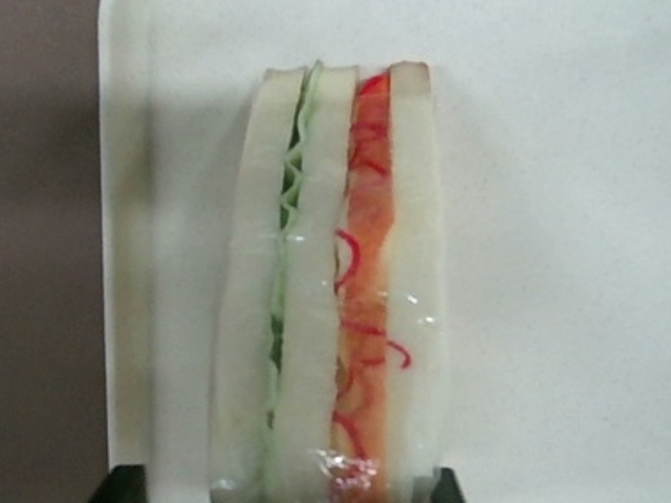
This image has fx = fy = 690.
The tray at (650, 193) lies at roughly 0.20 meters from the camera.
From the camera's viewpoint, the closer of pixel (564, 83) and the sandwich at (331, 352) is the sandwich at (331, 352).
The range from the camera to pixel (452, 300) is 0.22 meters.
